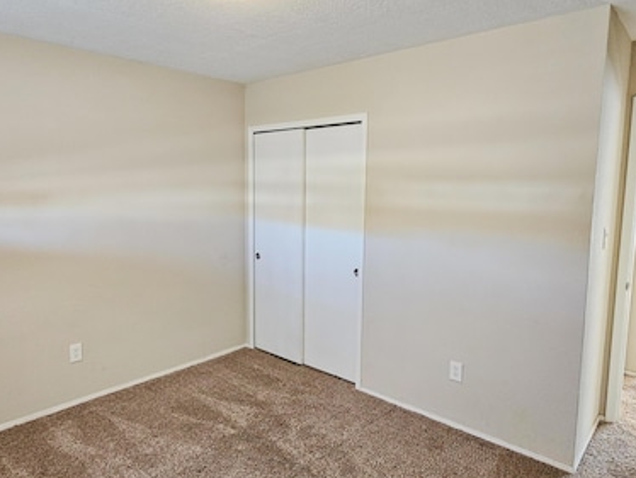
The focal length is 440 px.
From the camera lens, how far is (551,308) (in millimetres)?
2476

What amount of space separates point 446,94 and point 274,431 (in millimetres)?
2343

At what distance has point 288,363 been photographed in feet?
12.6

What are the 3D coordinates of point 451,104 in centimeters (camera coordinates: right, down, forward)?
(81, -83, 275)

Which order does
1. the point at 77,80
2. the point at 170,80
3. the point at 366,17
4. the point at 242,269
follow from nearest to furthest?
1. the point at 366,17
2. the point at 77,80
3. the point at 170,80
4. the point at 242,269

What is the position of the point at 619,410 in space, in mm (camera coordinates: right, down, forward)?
(2025, 1154, 3128)

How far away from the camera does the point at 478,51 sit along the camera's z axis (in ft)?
8.57

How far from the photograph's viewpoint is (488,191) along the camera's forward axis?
2640 millimetres

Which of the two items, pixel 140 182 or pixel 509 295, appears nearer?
pixel 509 295

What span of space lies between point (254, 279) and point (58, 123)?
2059 mm

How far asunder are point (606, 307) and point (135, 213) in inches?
128

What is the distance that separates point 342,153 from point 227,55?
1.09m

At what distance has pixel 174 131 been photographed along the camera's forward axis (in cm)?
340

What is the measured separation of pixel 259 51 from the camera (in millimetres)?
2906

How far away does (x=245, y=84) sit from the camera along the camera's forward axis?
3.89 metres

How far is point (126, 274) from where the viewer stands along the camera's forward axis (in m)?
3.19

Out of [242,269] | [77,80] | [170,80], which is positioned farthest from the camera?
[242,269]

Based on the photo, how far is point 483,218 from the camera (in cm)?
267

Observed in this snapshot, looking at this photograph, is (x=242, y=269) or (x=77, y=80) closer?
(x=77, y=80)

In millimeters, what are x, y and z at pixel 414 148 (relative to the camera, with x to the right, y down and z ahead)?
(622, -598, 2925)

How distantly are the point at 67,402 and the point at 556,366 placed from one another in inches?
121

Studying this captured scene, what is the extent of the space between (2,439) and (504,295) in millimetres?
3081

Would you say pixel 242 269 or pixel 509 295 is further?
pixel 242 269
